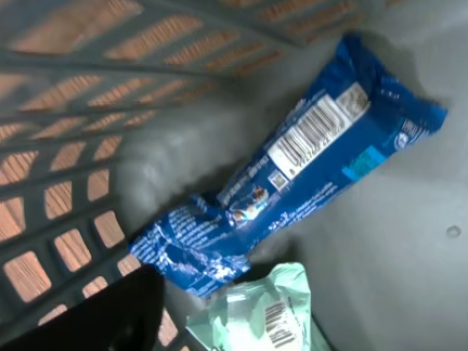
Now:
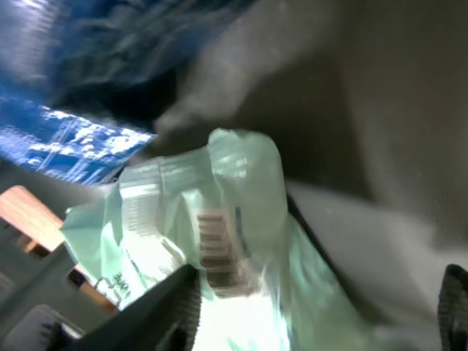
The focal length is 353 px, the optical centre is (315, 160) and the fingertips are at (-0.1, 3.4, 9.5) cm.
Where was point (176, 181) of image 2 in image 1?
[254, 292]
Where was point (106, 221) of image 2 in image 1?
[215, 316]
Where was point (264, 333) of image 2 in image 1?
out of view
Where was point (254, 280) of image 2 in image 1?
[299, 339]
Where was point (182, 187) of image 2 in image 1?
[258, 294]
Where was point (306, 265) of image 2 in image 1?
[314, 340]
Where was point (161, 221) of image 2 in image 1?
[248, 308]
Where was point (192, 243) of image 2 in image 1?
[262, 322]
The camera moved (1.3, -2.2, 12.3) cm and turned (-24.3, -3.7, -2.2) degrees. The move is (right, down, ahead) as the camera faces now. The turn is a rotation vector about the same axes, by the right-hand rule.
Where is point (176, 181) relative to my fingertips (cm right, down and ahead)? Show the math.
In image 1: (254, 292)
Lens distortion: small
With the camera's turn undone = (254, 292) rotated by (24.3, 3.7, 2.2) degrees = (279, 134)
Parallax in x = 279 - 176 = 103 px
Pixels from centre = 279 - 315 = -36 px
Depth = (focal length * move right - pixels from centre * move ahead) / parallax = (353 * 1.3 - (-36) * 12.3) / 103 = (458.9 - (-442.8)) / 103 = 901.7 / 103 = 8.8 cm
Right of the camera = (x - centre x) * depth / focal length = (176 - 315) * 8.8 / 353 = -3.5 cm
Down from the camera = (y - centre y) * depth / focal length = (181 - 160) * 8.8 / 353 = 0.5 cm
From the fingertips = (right, down, depth) - fingertips = (-3.5, 0.5, 8.8) - (-0.1, 3.4, 9.5) = (-3.4, -2.9, -0.7) cm
If I closed now, would that point be between the fingertips? no
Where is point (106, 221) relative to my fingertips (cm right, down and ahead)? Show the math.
In image 1: (215, 316)
Lens distortion: small
With the camera's turn undone = (215, 316) rotated by (24.3, 3.7, 2.2) degrees = (244, 153)
Parallax in x = 244 - 106 = 138 px
Pixels from centre = 244 - 315 = -71 px
Depth = (focal length * move right - pixels from centre * move ahead) / parallax = (353 * 1.3 - (-71) * 12.3) / 138 = (458.9 - (-873.3)) / 138 = 1332.2 / 138 = 9.7 cm
Right of the camera = (x - centre x) * depth / focal length = (106 - 315) * 9.7 / 353 = -5.7 cm
Down from the camera = (y - centre y) * depth / focal length = (221 - 160) * 9.7 / 353 = 1.7 cm
From the fingertips = (right, down, depth) - fingertips = (-5.7, 1.7, 9.7) - (-0.1, 3.4, 9.5) = (-5.6, -1.7, 0.2) cm
If I closed now, would that point be between the fingertips? no
